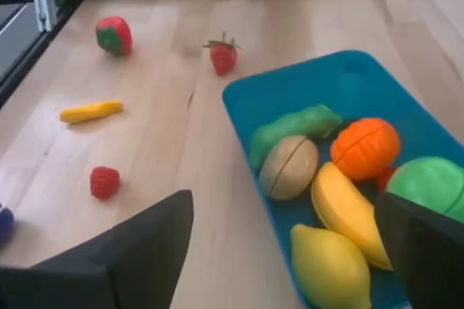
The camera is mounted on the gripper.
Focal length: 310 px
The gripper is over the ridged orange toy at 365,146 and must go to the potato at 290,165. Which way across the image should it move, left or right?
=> Left.
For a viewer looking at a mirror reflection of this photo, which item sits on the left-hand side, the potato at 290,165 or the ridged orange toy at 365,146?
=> The ridged orange toy.
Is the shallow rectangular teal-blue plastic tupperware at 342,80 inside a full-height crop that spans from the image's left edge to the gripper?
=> No.
